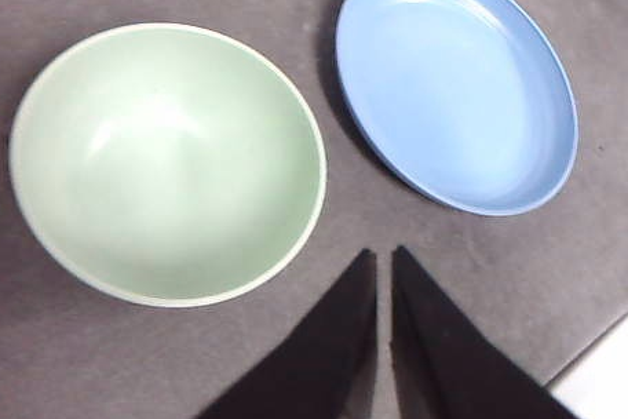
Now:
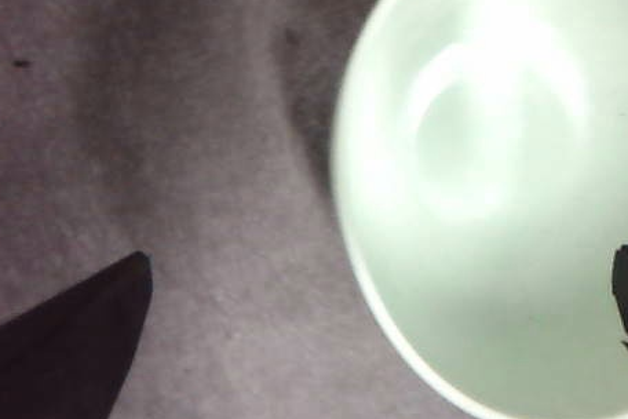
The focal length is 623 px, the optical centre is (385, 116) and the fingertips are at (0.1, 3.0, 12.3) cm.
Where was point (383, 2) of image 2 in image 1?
[35, 84]
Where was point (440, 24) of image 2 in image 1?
[94, 104]
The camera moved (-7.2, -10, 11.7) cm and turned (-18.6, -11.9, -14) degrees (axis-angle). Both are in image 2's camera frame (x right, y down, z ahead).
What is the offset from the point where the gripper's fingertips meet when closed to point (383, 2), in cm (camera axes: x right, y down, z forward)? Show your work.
In image 1: (35, 84)
Lens distortion: small
Corrected for the turn = (35, 84) rotated by (18.6, 11.9, 14) degrees = (208, -187)
Disparity in y = -187 − 2 = -189 px
Pixels from centre = -187 − 116 = -303 px
Depth = (focal length × move down − pixels from centre × move ahead) ÷ disparity = (623 × (-10) − (-303) × 11.7) ÷ (-189) = (-6230 − (-3545.1)) ÷ (-189) = -2684.9 ÷ (-189) = 14.2 cm
Right of the camera = (x − centre x) × depth ÷ focal length = (383 − 385) × 14.2 ÷ 623 = 0.0 cm
Down from the camera = (y − centre y) × depth ÷ focal length = (2 − 116) × 14.2 ÷ 623 = -2.6 cm
From the fingertips = (right, down, depth) − fingertips = (0.0, -2.6, 14.2) − (0.1, 3.0, 12.3) = (-0.1, -5.6, 1.9) cm
Would closing now pinch that exact spot? no
